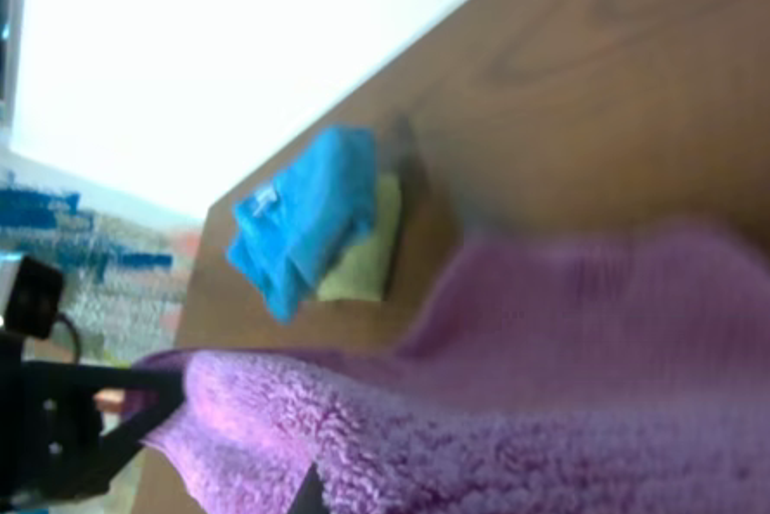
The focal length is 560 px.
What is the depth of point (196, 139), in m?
0.904
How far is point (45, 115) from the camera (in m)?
0.977
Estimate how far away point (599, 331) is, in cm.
27.9
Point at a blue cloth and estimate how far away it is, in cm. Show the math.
Location: (305, 217)
Edge pixels: (248, 278), (373, 141)
Size in pixels = sqrt((373 - 248)**2 + (278 - 141)**2) = 185 px
True size ~ 16.9 cm
Distance = focal length * true size / size in pixels = 560 * 16.9 / 185 = 51.2 cm
